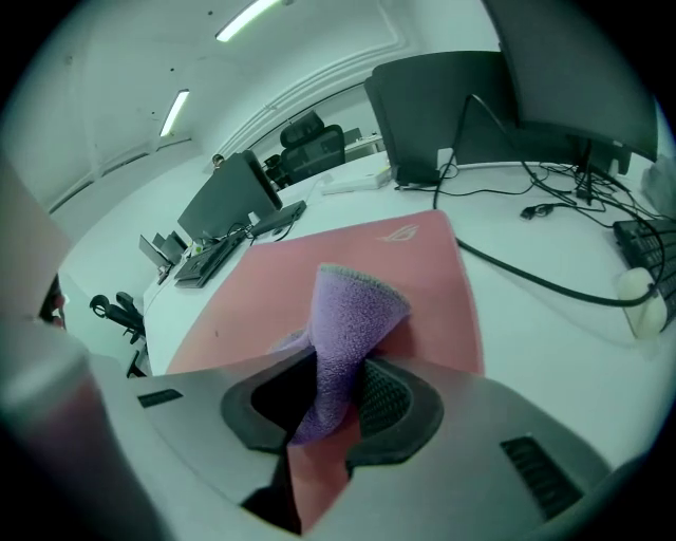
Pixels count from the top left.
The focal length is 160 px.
**Question:** Tell me the distance from the viewpoint to the cloth near (352, 310). (Unit: cm)
**Answer:** 8.8 cm

**Question:** Give the 3D distance separating the cloth near (352, 310) and the surface at (271, 124). (Unit: cm)
**Answer:** 414.9 cm

**Question:** Which is the far one, the surface at (358, 148) or the surface at (467, 317)?
**Answer:** The surface at (358, 148)

**Question:** Need the closer of the surface at (271, 124) and the surface at (289, 167) to the camera.
**Answer:** The surface at (289, 167)

**Question:** Give the depth of the surface at (391, 191) relative to the camera. (Unit: cm)
**Answer:** 31.7 cm

